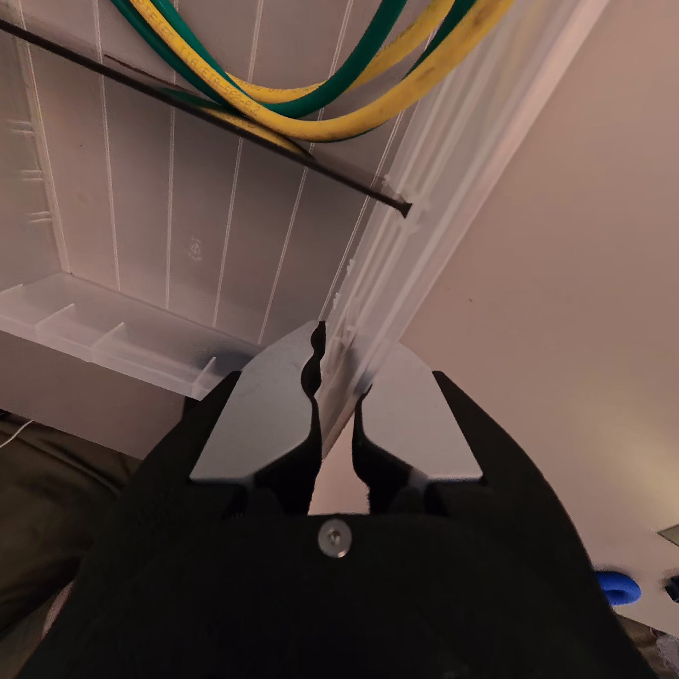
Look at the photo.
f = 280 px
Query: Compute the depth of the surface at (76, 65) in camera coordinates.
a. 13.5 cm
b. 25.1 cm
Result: a
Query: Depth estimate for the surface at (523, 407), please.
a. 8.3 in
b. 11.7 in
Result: a
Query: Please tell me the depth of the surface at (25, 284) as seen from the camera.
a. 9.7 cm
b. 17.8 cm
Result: b
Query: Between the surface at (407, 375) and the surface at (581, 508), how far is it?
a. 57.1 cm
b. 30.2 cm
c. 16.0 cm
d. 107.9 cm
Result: b
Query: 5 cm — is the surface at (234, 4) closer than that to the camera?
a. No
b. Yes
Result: a
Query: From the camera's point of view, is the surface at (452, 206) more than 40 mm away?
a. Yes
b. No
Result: a
